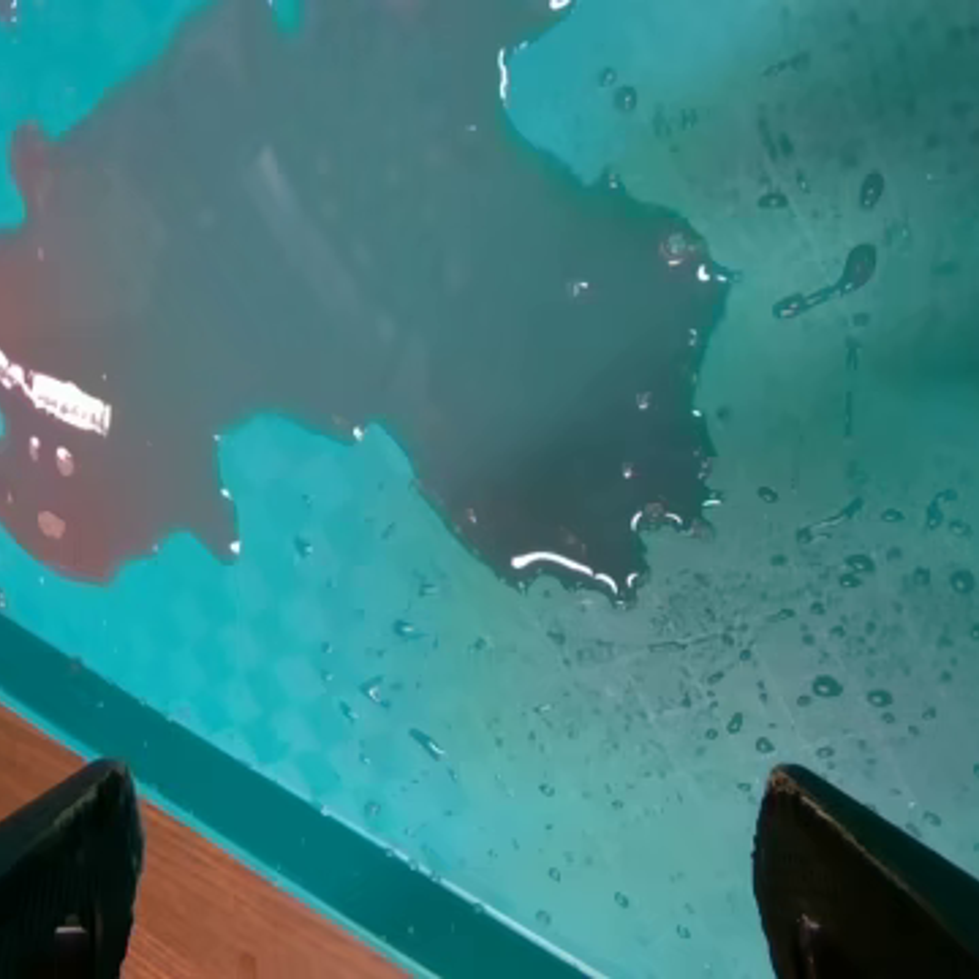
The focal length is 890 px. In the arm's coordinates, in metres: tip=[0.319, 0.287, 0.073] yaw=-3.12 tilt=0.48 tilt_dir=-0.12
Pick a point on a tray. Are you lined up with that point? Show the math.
Tray: pixel (659, 371)
Going straight down, the gripper lands at: (641, 544)
Offset right in the image ≈ 0.001 m
Offset up in the image ≈ 0.032 m
Image right, in the arm's axes = (cos(yaw), sin(yaw)) = (cos(-3.12), sin(-3.12)) = (-1.000, -0.022)
Image up, in the arm's axes = (-sin(yaw), cos(yaw)) = (0.022, -1.000)
Move = offset right × image right + offset up × image up = 0.001 × (-1.000, -0.022) + 0.032 × (0.022, -1.000) = (0.000, -0.032) m
Target = tip + move = (0.319, 0.287) + (0.000, -0.032) = (0.319, 0.255) m
Length of the move = √(0.000² + (-0.032)²) = 0.032 m
Lined up (within 0.02 m)? 0.032 ≥ 0.02, so no
